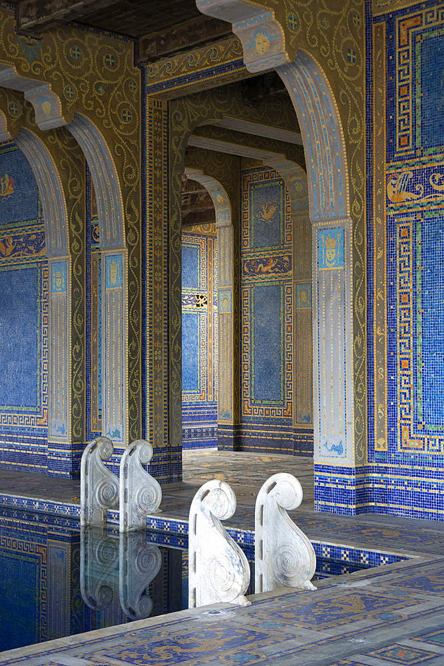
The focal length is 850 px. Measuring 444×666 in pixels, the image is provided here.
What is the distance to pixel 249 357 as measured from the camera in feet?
42.8

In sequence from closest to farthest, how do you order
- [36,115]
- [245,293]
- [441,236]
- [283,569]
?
[283,569], [441,236], [36,115], [245,293]

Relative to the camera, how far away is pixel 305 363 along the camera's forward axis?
39.6ft

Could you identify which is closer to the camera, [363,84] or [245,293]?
[363,84]

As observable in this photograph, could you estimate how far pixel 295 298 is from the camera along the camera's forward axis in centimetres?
1223

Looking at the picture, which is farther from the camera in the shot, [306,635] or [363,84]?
[363,84]

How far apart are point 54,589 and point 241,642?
2366mm

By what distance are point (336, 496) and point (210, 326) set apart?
8281mm

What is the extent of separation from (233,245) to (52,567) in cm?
779

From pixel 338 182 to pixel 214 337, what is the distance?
27.2 feet

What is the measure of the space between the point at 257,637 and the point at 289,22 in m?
4.47

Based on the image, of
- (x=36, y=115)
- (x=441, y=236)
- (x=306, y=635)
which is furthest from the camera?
(x=36, y=115)

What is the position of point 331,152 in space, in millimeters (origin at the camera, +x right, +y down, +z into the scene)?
(883, -1456, 6840)

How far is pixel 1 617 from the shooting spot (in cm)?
489

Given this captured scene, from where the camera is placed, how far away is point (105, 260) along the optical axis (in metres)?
8.90

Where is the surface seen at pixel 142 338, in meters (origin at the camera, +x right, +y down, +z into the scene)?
(-0.83, 0.06, 8.82)

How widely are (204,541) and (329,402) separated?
8.81ft

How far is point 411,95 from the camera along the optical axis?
6824 mm

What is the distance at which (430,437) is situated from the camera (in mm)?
6648

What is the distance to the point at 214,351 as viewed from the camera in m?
14.9

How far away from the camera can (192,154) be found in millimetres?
12289

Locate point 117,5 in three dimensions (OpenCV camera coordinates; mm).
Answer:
(-968, -3030, 7832)

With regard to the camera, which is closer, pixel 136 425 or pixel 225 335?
pixel 136 425
